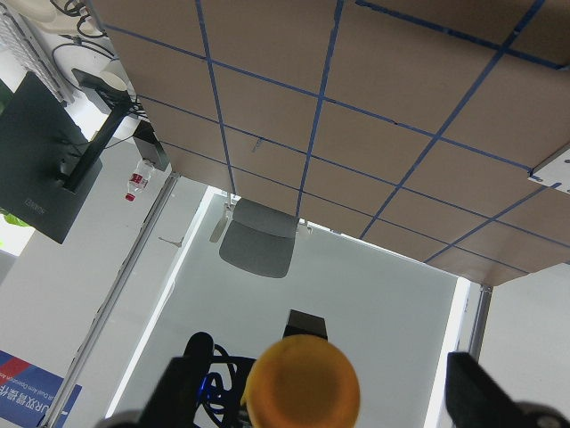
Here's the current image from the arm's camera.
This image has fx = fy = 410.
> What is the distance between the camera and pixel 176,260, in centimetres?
About 255cm
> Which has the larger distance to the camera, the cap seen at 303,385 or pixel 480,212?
Pixel 480,212
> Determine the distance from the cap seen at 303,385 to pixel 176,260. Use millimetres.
About 2518mm
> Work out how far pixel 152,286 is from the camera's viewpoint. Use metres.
About 2.52m
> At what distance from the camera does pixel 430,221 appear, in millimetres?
About 1150mm
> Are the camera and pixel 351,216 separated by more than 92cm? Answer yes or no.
Yes
